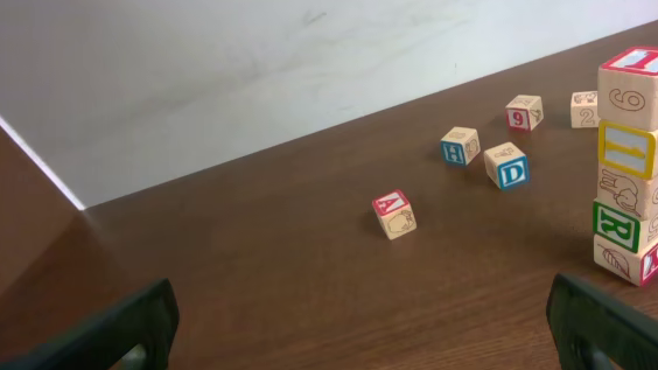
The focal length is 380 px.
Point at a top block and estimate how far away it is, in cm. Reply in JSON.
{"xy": [646, 79], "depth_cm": 17.8}
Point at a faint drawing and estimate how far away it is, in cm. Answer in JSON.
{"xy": [635, 192], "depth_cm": 21.3}
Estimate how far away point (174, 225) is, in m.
0.523
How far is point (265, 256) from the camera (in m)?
0.402
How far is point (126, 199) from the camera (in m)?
0.661
